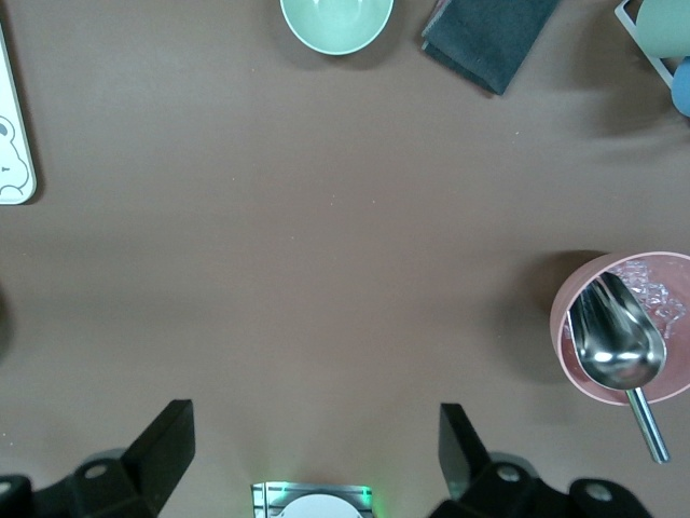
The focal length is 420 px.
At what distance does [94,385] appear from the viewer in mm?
634

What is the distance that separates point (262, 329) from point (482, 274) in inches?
12.46

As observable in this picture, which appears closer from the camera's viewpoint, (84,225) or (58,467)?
(84,225)

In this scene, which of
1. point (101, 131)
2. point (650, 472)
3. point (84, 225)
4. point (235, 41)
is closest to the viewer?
point (235, 41)

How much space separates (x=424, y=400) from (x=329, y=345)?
0.17 m

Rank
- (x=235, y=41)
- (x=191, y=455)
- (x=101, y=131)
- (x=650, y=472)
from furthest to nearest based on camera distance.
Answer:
(x=650, y=472)
(x=101, y=131)
(x=235, y=41)
(x=191, y=455)

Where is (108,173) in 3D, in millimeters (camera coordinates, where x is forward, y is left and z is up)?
(544, 315, 115)

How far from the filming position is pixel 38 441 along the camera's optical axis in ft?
2.19

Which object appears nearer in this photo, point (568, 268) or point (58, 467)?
point (568, 268)

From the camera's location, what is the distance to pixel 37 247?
576mm

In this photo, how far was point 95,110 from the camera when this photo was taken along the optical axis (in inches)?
20.58

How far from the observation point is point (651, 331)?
1.623ft

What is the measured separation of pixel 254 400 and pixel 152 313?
0.651 ft

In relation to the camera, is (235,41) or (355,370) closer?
(235,41)

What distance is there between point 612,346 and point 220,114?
1.851 ft

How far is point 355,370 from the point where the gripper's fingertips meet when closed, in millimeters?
459

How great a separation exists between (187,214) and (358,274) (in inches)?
9.58

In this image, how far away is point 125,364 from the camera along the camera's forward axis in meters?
0.62

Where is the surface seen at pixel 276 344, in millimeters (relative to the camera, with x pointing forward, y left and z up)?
(603, 103, -121)

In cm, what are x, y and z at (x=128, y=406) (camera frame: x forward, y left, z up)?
(64.2, 34.0, -22.6)

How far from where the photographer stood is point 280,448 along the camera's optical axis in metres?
0.65

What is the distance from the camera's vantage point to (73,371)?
0.63 m

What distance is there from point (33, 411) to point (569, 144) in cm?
87.0

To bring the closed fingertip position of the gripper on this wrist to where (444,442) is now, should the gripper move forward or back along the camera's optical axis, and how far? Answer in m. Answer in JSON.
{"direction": "back", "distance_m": 0.024}

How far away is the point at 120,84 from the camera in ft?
1.69

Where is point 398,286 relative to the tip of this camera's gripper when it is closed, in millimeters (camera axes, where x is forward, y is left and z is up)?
(409, -80, 25)

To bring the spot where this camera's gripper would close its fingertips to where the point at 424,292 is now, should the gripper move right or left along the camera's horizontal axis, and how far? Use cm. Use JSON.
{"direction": "right", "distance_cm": 11.6}
